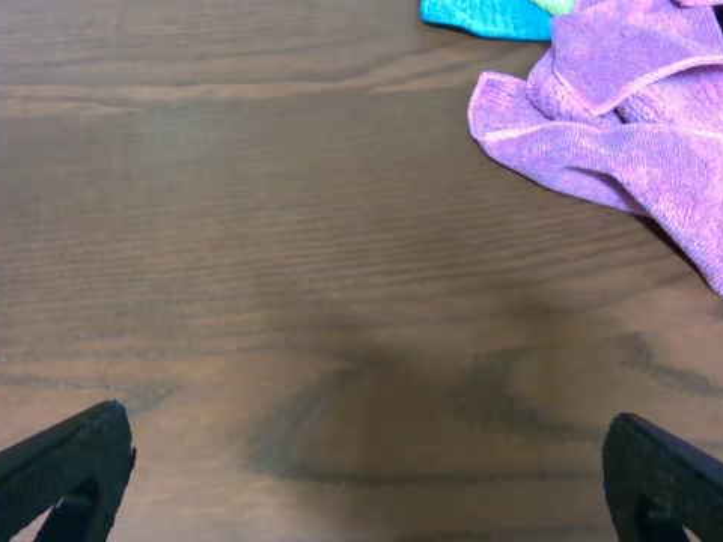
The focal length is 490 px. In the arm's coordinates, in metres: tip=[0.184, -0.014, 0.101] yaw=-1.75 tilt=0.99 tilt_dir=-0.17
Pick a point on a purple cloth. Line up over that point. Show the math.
Purple cloth: at (648, 136)
Going straight down, the gripper lands at: (368, 513)
Error right in the image ≈ 0.136 m
Error up in the image ≈ 0.161 m
Image right, in the arm's axes = (cos(yaw), sin(yaw)) = (cos(-1.75), sin(-1.75)) = (-0.178, -0.984)
Image up, in the arm's axes = (-sin(yaw), cos(yaw)) = (0.984, -0.178)
Move = error right × image right + error up × image up = 0.136 × (-0.178, -0.984) + 0.161 × (0.984, -0.178) = (0.134, -0.162) m
New position = tip + move = (0.184, -0.014) + (0.134, -0.162) = (0.318, -0.176) m
Distance to move = √(0.134² + (-0.162)²) = 0.210 m
Lined up already (within 0.02 m)? 0.210 ≥ 0.02, so no
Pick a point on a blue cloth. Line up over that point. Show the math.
Blue cloth: at (524, 27)
Going straight down, the gripper lands at: (368, 513)
Error right in the image ≈ 0.108 m
Error up in the image ≈ 0.307 m
Image right, in the arm's axes = (cos(yaw), sin(yaw)) = (cos(-1.75), sin(-1.75)) = (-0.178, -0.984)
Image up, in the arm's axes = (-sin(yaw), cos(yaw)) = (0.984, -0.178)
Move = error right × image right + error up × image up = 0.108 × (-0.178, -0.984) + 0.307 × (0.984, -0.178) = (0.283, -0.161) m
New position = tip + move = (0.184, -0.014) + (0.283, -0.161) = (0.467, -0.175) m
Distance to move = √(0.283² + (-0.161)²) = 0.326 m
Lined up already (within 0.02 m)? 0.326 ≥ 0.02, so no
